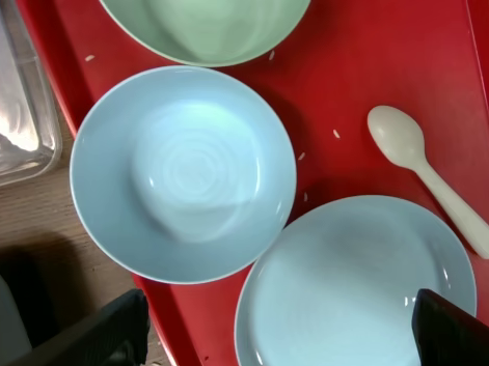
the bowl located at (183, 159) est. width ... 0.118 meters.
